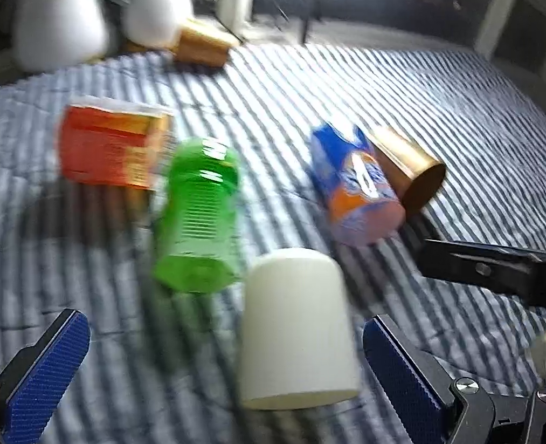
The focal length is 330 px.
Can you tell how far the spot at pixel (41, 185) is from the camera?
approx. 285 mm

Point to a green can. If it isn't there, say 'None'.
(201, 220)

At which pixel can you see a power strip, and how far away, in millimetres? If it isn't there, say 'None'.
None

camera to the orange box distance pls
If it isn't there, say 'None'.
approx. 249 mm

Give a pixel on a copper cup, and its distance along the optical axis in millimetres. If it isn't there, say 'None'.
(412, 169), 309 mm

